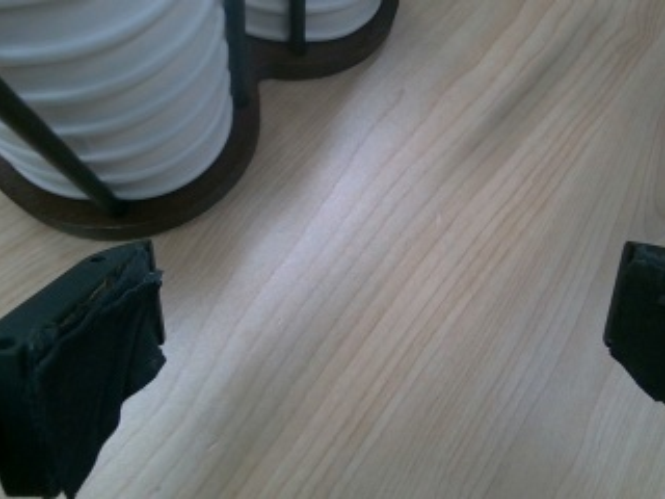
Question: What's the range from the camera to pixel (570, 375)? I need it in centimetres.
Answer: 17.4

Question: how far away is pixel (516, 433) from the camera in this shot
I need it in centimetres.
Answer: 16.3

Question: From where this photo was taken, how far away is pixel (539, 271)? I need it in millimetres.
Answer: 188

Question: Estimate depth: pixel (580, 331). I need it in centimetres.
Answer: 18.1

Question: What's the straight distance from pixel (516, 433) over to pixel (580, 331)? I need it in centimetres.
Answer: 5.1

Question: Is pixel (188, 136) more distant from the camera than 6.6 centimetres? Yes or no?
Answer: yes

